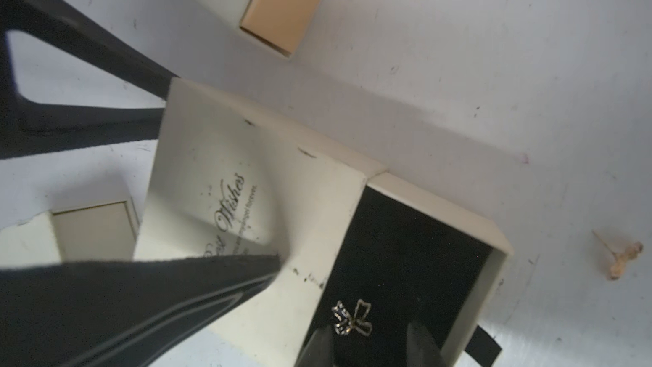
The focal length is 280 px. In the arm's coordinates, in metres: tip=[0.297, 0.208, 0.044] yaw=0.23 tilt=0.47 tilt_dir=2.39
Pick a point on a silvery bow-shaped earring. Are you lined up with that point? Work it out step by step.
Silvery bow-shaped earring: at (349, 322)
Going straight down, the gripper lands at: (371, 295)
Offset right in the image ≈ -0.010 m
Offset up in the image ≈ -0.013 m
Image right, in the arm's axes = (cos(yaw), sin(yaw)) = (cos(0.23), sin(0.23)) = (0.974, 0.228)
Image up, in the arm's axes = (-sin(yaw), cos(yaw)) = (-0.228, 0.974)
Move = offset right · image right + offset up · image up = -0.010 · (0.974, 0.228) + (-0.013) · (-0.228, 0.974) = (-0.007, -0.015) m
New position = tip + move = (0.297, 0.208) + (-0.007, -0.015) = (0.290, 0.193) m
Distance to move = √((-0.007)² + (-0.015)²) = 0.017 m
Lined up (within 0.02 m)? 0.017 < 0.02, so yes
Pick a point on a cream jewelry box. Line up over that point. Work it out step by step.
Cream jewelry box: at (241, 178)
Going straight down, the gripper lands at: (371, 295)
Offset right in the image ≈ -0.041 m
Offset up in the image ≈ 0.049 m
Image right, in the arm's axes = (cos(yaw), sin(yaw)) = (cos(0.23), sin(0.23)) = (0.974, 0.228)
Image up, in the arm's axes = (-sin(yaw), cos(yaw)) = (-0.228, 0.974)
Move = offset right · image right + offset up · image up = -0.041 · (0.974, 0.228) + 0.049 · (-0.228, 0.974) = (-0.051, 0.038) m
New position = tip + move = (0.297, 0.208) + (-0.051, 0.038) = (0.246, 0.246) m
Distance to move = √((-0.051)² + 0.038²) = 0.064 m
Lined up before moving (within 0.02 m)? 0.064 ≥ 0.02, so no
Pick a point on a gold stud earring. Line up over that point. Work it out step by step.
Gold stud earring: at (622, 256)
Going straight down, the gripper lands at: (371, 295)
Offset right in the image ≈ 0.089 m
Offset up in the image ≈ 0.023 m
Image right, in the arm's axes = (cos(yaw), sin(yaw)) = (cos(0.23), sin(0.23)) = (0.974, 0.228)
Image up, in the arm's axes = (-sin(yaw), cos(yaw)) = (-0.228, 0.974)
Move = offset right · image right + offset up · image up = 0.089 · (0.974, 0.228) + 0.023 · (-0.228, 0.974) = (0.081, 0.043) m
New position = tip + move = (0.297, 0.208) + (0.081, 0.043) = (0.378, 0.251) m
Distance to move = √(0.081² + 0.043²) = 0.092 m
Lined up before moving (within 0.02 m)? 0.092 ≥ 0.02, so no
